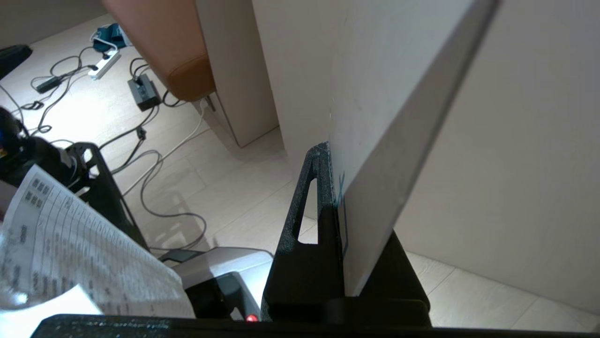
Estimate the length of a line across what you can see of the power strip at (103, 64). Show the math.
Physical span ≈ 22.6 cm
Edges: (91, 78), (117, 50)
Apparent span = √((117 - 91)² + (78 - 50)²) = 38 px
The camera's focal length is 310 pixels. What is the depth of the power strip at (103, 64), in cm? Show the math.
Distance = focal length × physical span / apparent span = 310 × 22.6 / 38 = 184.4 cm
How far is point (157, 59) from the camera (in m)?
1.005
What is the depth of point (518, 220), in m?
0.613
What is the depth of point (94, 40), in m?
1.845
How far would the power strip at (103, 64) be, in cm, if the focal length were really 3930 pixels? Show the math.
Distance = focal length × physical span / apparent span = 3930 × 22.6 / 38 = 2337.3 cm
